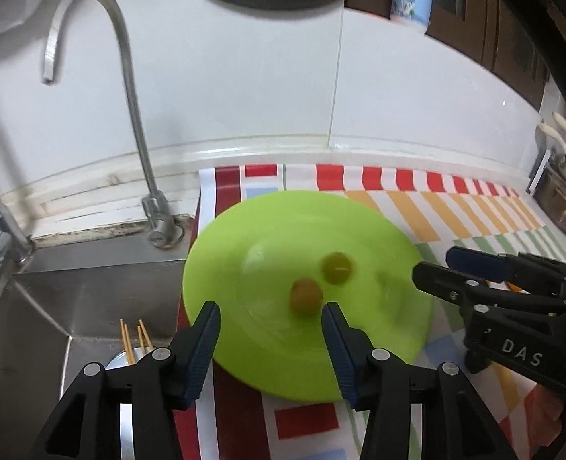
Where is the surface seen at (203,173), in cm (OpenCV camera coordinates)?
(-10.1, -7.3, 30.0)

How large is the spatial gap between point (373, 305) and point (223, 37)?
315mm

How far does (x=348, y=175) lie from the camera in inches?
13.38

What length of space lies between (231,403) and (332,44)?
1.215 ft

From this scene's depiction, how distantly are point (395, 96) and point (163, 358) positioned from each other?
38.5 centimetres

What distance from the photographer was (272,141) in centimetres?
31.4

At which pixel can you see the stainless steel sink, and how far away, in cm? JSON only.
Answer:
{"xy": [84, 293], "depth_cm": 24.9}

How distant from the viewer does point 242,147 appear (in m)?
0.308

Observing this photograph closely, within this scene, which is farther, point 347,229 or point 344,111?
point 344,111

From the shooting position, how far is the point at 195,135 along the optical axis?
287mm

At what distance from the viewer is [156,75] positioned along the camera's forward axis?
220 mm

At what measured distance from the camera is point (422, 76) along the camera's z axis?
271mm

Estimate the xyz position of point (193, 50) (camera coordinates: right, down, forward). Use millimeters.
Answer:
(-97, -206, 211)

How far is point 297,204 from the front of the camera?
0.273 meters

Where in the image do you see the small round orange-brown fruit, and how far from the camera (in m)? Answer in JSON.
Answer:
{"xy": [306, 294], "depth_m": 0.178}

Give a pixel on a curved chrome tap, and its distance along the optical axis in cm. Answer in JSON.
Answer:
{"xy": [129, 92], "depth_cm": 15.1}

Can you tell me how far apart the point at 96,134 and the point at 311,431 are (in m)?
0.394

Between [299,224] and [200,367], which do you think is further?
[299,224]

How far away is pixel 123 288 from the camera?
254 mm
